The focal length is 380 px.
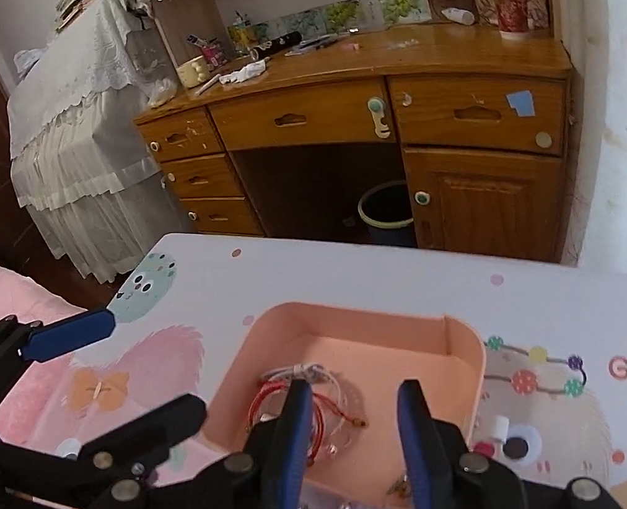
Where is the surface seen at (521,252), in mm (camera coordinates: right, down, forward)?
(477, -13, 784)

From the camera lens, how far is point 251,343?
0.942ft

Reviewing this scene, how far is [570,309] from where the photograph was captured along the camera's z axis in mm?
257

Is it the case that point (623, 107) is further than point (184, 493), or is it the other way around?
point (623, 107)

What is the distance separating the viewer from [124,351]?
15.49 inches

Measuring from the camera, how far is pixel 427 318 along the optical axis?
24.7 centimetres

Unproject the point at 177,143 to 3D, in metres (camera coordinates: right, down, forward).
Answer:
(-0.415, -0.341, 1.068)

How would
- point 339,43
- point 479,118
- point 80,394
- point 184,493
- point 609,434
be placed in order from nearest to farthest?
point 184,493
point 609,434
point 80,394
point 479,118
point 339,43

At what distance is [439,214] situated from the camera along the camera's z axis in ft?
2.73

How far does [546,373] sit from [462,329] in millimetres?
80

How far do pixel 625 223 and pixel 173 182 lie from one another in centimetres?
123.8

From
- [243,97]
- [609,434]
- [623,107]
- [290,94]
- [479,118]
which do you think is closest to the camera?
[609,434]

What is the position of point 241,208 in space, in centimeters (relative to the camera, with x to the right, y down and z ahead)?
(-22.4, -14.4, 115.8)

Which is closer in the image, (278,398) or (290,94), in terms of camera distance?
(278,398)

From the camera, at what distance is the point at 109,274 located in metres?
1.67

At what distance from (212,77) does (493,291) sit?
1.06 meters

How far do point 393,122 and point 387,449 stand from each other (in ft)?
2.14

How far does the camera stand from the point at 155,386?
1.114ft

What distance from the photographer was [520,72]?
0.52m

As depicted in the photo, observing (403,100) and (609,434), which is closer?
(609,434)

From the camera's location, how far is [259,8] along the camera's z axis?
1.18 metres

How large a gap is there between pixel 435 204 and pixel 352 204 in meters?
0.71

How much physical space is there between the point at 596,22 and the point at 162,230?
1403mm
